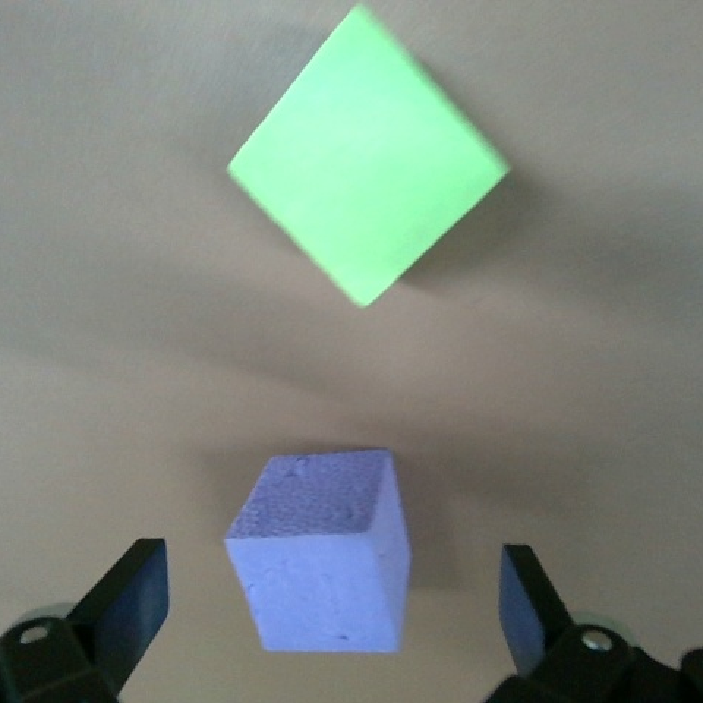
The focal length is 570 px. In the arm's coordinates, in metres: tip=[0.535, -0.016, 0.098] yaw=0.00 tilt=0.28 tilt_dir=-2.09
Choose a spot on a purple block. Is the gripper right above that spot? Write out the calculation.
Purple block: pixel (315, 541)
Spot straight below the gripper: (379, 420)
Offset right in the image ≈ -0.017 m
Offset up in the image ≈ -0.023 m
Image right, in the arm's axes = (cos(yaw), sin(yaw)) = (cos(0.00), sin(0.00)) = (1.000, 0.000)
Image up, in the arm's axes = (-sin(yaw), cos(yaw)) = (0.000, 1.000)
Move = offset right × image right + offset up × image up = -0.017 × (1.000, 0.000) + (-0.023) × (0.000, 1.000) = (-0.017, -0.023) m
Target = tip + move = (0.535, -0.016) + (-0.017, -0.023) = (0.518, -0.039) m
Distance to move = √((-0.017)² + (-0.023)²) = 0.029 m
Lined up (within 0.02 m)? 0.029 ≥ 0.02, so no
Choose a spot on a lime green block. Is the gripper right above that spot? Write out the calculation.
Lime green block: pixel (363, 161)
Spot straight below the gripper: (379, 420)
Offset right in the image ≈ 0.004 m
Offset up in the image ≈ 0.113 m
Image right, in the arm's axes = (cos(yaw), sin(yaw)) = (cos(0.00), sin(0.00)) = (1.000, 0.000)
Image up, in the arm's axes = (-sin(yaw), cos(yaw)) = (0.000, 1.000)
Move = offset right × image right + offset up × image up = 0.004 × (1.000, 0.000) + 0.113 × (0.000, 1.000) = (0.004, 0.113) m
Target = tip + move = (0.535, -0.016) + (0.004, 0.113) = (0.539, 0.097) m
Distance to move = √(0.004² + 0.113²) = 0.113 m
Lined up (within 0.02 m)? 0.113 ≥ 0.02, so no
